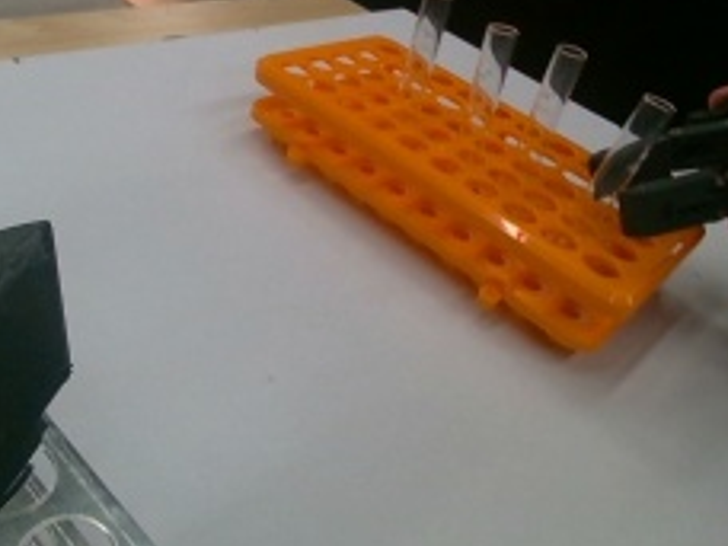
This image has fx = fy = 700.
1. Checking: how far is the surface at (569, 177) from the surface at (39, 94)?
About 310 millimetres, straight-line.
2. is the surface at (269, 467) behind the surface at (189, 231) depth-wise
no
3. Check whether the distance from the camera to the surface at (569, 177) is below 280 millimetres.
no
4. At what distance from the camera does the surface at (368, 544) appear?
Looks like 238 millimetres.
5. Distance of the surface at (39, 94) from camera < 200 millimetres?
no
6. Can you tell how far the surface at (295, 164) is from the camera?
Approximately 391 millimetres.
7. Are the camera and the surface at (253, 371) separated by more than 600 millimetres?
no
